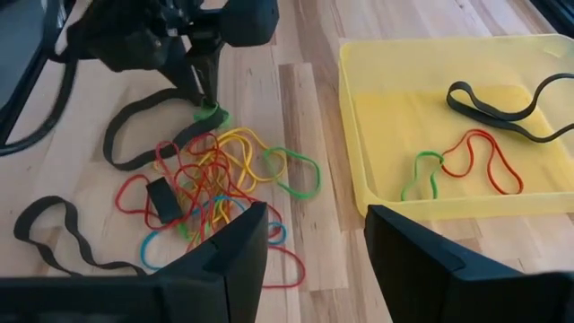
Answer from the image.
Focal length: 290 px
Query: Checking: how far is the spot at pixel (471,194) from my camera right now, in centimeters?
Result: 28.6
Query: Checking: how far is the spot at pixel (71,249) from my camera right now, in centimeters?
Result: 26.2
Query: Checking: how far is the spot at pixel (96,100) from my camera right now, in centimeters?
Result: 35.5
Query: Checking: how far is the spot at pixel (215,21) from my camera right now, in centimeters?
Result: 21.8
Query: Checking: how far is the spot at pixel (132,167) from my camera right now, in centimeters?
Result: 30.5
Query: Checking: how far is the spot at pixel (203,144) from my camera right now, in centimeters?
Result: 31.9
